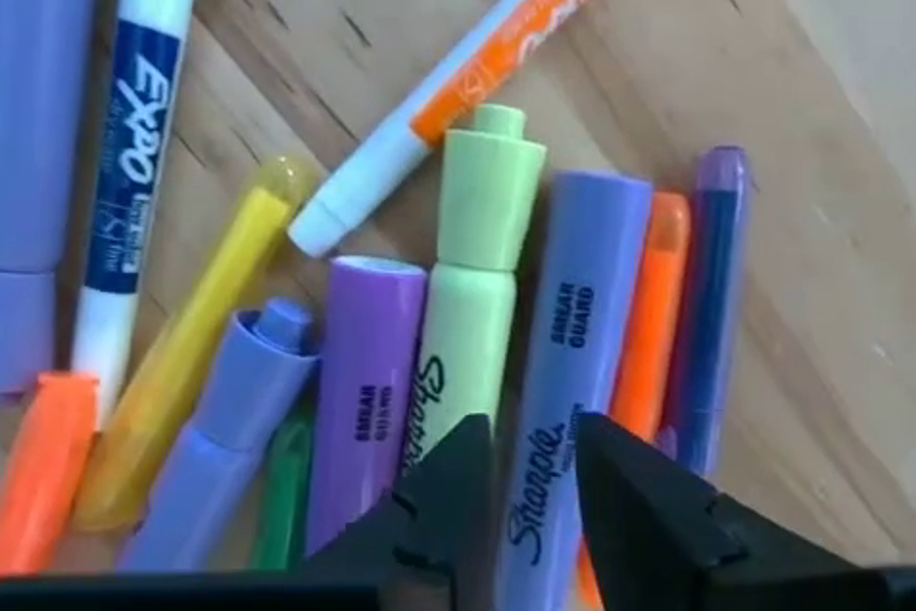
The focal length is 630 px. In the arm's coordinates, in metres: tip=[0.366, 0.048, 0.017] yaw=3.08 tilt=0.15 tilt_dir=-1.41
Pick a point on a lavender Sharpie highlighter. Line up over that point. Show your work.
Lavender Sharpie highlighter: at (603, 202)
Where the gripper would land: (537, 417)
Gap right in the picture ≈ 0.011 m
Gap up in the picture ≈ 0.041 m
Picture right, in the arm's axes = (cos(yaw), sin(yaw)) = (cos(3.08), sin(3.08)) = (-0.998, 0.062)
Picture up, in the arm's axes = (-sin(yaw), cos(yaw)) = (-0.062, -0.998)
Move = gap right · picture right + gap up · picture up = 0.011 · (-0.998, 0.062) + 0.041 · (-0.062, -0.998) = (-0.014, -0.040) m
Goal = tip + move = (0.366, 0.048) + (-0.014, -0.040) = (0.352, 0.008) m
Distance to move = √((-0.014)² + (-0.040)²) = 0.042 m
Lined up before the move (within 0.02 m)? 0.042 ≥ 0.02, so no
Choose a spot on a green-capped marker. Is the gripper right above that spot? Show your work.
Green-capped marker: at (492, 160)
Where the gripper would land: (537, 417)
Gap right in the picture ≈ -0.009 m
Gap up in the picture ≈ 0.048 m
Picture right, in the arm's axes = (cos(yaw), sin(yaw)) = (cos(3.08), sin(3.08)) = (-0.998, 0.062)
Picture up, in the arm's axes = (-sin(yaw), cos(yaw)) = (-0.062, -0.998)
Move = gap right · picture right + gap up · picture up = -0.009 · (-0.998, 0.062) + 0.048 · (-0.062, -0.998) = (0.006, -0.048) m
Goal = tip + move = (0.366, 0.048) + (0.006, -0.048) = (0.372, 0.000) m
Distance to move = √(0.006² + (-0.048)²) = 0.048 m
Lined up (within 0.02 m)? 0.048 ≥ 0.02, so no
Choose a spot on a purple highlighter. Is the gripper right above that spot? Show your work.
Purple highlighter: at (377, 285)
Where the gripper would land: (537, 417)
Gap right in the picture ≈ -0.030 m
Gap up in the picture ≈ 0.026 m
Picture right, in the arm's axes = (cos(yaw), sin(yaw)) = (cos(3.08), sin(3.08)) = (-0.998, 0.062)
Picture up, in the arm's axes = (-sin(yaw), cos(yaw)) = (-0.062, -0.998)
Move = gap right · picture right + gap up · picture up = -0.030 · (-0.998, 0.062) + 0.026 · (-0.062, -0.998) = (0.028, -0.028) m
Goal = tip + move = (0.366, 0.048) + (0.028, -0.028) = (0.394, 0.020) m
Distance to move = √(0.028² + (-0.028)²) = 0.040 m
Lined up (within 0.02 m)? 0.040 ≥ 0.02, so no
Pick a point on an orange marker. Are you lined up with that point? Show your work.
Orange marker: at (48, 456)
Where the gripper would land: (537, 417)
Gap right in the picture ≈ -0.092 m
Gap up in the picture ≈ -0.006 m
Picture right, in the arm's axes = (cos(yaw), sin(yaw)) = (cos(3.08), sin(3.08)) = (-0.998, 0.062)
Picture up, in the arm's axes = (-sin(yaw), cos(yaw)) = (-0.062, -0.998)
Move = gap right · picture right + gap up · picture up = -0.092 · (-0.998, 0.062) + (-0.006) · (-0.062, -0.998) = (0.092, 0.000) m
Goal = tip + move = (0.366, 0.048) + (0.092, 0.000) = (0.458, 0.048) m
Distance to move = √(0.092² + 0.000²) = 0.092 m
Lined up (within 0.02 m)? 0.092 ≥ 0.02, so no
